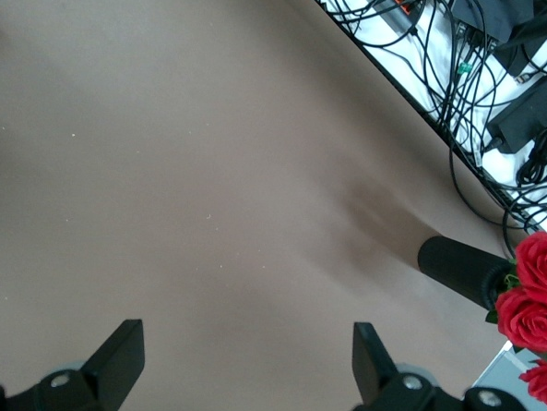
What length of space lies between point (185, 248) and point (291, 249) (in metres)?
0.205

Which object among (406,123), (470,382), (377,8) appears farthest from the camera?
(470,382)

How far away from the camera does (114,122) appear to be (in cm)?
61.2

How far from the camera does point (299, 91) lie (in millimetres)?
671

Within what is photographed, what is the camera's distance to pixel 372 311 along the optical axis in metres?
0.782

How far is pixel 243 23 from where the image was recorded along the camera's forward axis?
0.630 metres

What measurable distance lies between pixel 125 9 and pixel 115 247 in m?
0.410

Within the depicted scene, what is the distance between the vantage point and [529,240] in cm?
48.0

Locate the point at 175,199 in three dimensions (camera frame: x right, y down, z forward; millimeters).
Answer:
(-179, -10, 655)

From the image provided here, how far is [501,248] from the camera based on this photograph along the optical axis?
82.9 cm

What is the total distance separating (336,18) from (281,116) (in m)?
0.212

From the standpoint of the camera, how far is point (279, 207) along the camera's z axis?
27.51 inches

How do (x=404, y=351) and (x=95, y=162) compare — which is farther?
(x=404, y=351)

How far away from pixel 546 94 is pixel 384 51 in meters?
0.375

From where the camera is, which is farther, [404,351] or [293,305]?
[404,351]

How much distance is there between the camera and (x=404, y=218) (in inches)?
29.97

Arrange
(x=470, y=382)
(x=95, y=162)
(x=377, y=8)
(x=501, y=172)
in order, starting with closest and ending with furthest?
(x=95, y=162), (x=377, y=8), (x=501, y=172), (x=470, y=382)

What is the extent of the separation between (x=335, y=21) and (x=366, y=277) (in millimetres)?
517

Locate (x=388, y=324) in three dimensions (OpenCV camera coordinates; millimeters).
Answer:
(257, 266, 796)

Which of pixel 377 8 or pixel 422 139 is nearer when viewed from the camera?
pixel 377 8

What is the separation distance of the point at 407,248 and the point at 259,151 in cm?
38.6

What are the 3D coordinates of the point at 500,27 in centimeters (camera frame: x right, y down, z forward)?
(43.7, -34.3, 67.4)

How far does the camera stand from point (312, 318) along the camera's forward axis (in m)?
0.753
